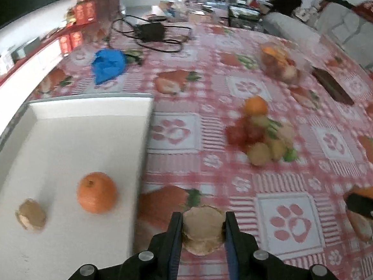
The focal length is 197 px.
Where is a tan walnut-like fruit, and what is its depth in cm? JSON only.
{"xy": [203, 230], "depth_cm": 10.4}
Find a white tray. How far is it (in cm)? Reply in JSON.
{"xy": [56, 128], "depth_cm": 21.8}
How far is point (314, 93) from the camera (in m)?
0.355
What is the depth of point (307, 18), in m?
1.827
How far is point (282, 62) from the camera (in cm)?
32.3
